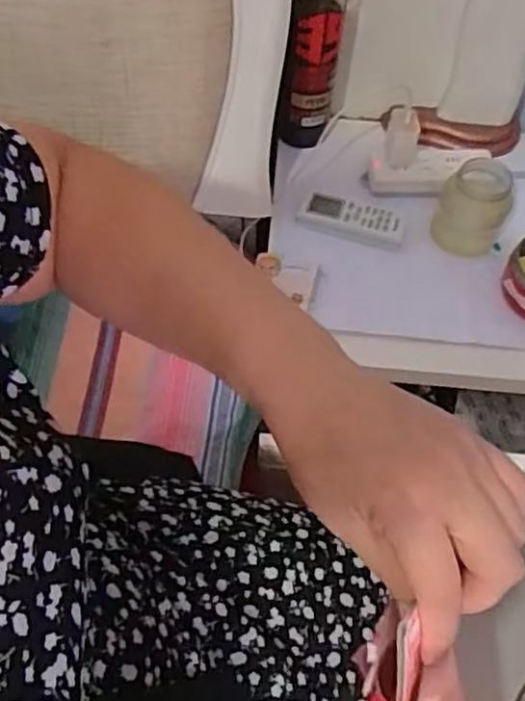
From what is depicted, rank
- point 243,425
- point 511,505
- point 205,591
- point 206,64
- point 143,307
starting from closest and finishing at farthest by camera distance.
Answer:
1. point 511,505
2. point 143,307
3. point 205,591
4. point 206,64
5. point 243,425

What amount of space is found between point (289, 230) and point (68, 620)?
21.31 inches

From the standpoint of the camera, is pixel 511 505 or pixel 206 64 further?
pixel 206 64

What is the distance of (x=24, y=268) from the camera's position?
35.3 cm

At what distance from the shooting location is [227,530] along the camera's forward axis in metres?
0.542

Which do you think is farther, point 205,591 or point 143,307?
point 205,591

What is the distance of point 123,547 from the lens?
47.3 centimetres

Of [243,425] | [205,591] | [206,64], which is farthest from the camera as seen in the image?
[243,425]

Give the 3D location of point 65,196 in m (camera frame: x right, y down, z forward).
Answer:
(-0.104, -0.081, 0.358)

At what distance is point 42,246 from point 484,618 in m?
0.967

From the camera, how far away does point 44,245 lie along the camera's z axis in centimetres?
36.0

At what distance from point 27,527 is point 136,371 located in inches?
15.03

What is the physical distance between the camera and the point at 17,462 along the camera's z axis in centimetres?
31.3

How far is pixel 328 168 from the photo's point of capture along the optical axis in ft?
2.834

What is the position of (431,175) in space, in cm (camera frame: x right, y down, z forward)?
(19.7, -20.5, 80.5)

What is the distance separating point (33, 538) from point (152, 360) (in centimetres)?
38.4

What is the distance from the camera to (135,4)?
610mm

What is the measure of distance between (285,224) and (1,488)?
53.8 centimetres

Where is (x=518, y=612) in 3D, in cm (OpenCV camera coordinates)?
(39.7, 40.7, 105.4)

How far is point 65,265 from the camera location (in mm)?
372

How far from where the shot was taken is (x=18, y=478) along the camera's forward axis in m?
0.311

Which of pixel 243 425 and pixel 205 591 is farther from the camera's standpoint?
pixel 243 425

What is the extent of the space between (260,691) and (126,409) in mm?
297
